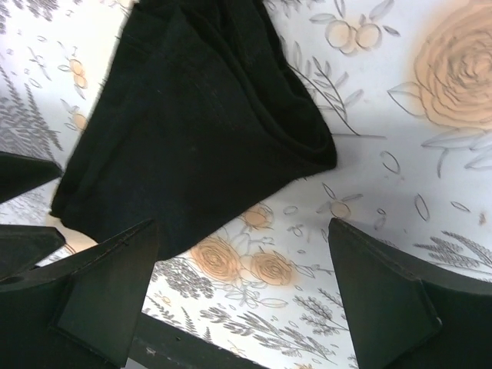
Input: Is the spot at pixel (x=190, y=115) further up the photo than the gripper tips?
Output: yes
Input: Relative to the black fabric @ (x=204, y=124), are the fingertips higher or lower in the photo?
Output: lower
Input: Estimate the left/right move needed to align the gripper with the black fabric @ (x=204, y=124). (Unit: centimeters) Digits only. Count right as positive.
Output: -1.8
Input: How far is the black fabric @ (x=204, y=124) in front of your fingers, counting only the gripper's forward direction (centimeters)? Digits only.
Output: 2.8
